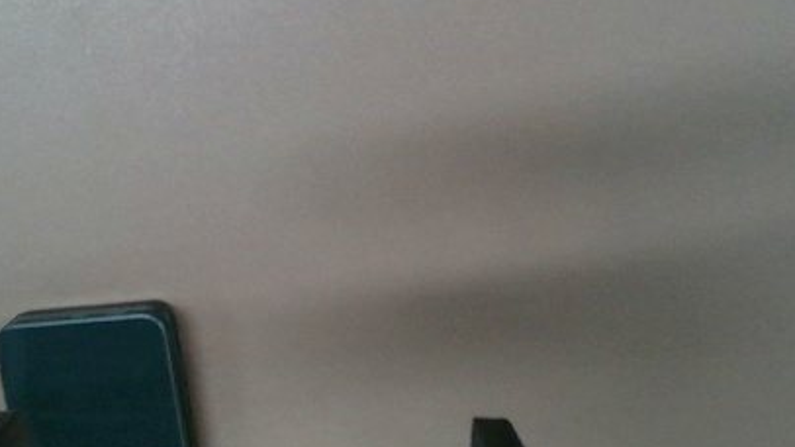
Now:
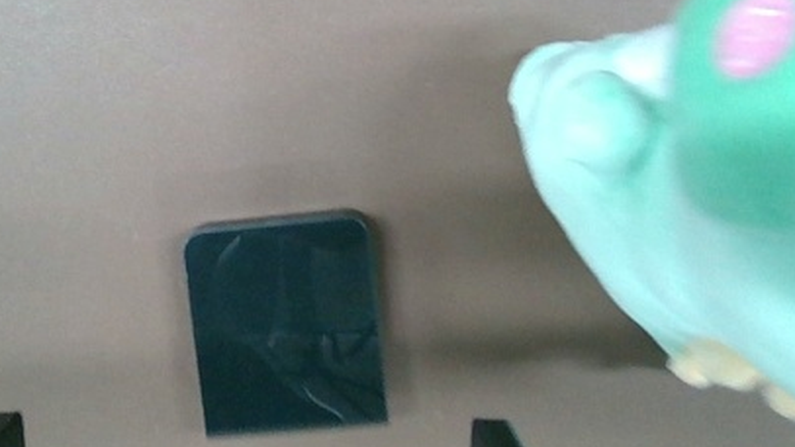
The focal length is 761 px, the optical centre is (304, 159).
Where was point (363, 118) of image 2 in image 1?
out of view
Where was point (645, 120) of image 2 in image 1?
out of view
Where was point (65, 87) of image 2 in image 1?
out of view
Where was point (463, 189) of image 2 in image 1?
out of view
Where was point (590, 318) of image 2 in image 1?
out of view
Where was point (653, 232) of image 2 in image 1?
out of view
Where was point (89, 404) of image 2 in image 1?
out of view
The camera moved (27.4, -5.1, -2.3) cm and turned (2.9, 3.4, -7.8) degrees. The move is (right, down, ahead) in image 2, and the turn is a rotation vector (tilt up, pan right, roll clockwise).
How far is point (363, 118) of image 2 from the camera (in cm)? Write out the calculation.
In image 1: out of view, so can't triangulate
Estimated depth ≈ 29.5 cm
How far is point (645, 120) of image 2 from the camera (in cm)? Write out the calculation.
In image 1: out of view, so can't triangulate
Estimated depth ≈ 18.6 cm
